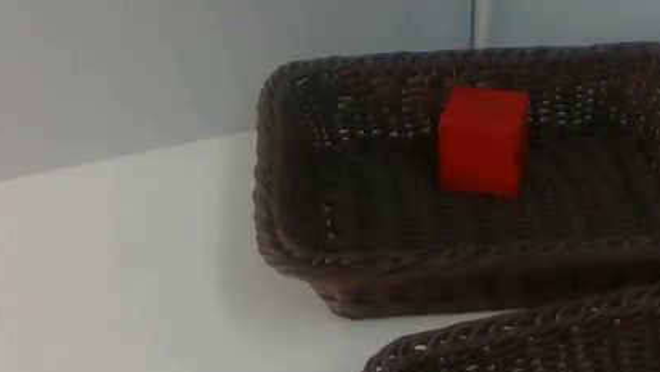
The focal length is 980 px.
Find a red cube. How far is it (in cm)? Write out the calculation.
Position in the image: (482, 138)
Opposite edges: (477, 192), (487, 88)
Apparent size = √((487 - 477)² + (192 - 88)²) = 104 px
True size ≈ 6.6 cm
Distance = focal length · true size / apparent size = 980 · 6.6 / 104 = 62.2 cm
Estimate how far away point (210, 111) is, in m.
0.665
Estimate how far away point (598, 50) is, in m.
0.654
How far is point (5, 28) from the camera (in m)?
0.573
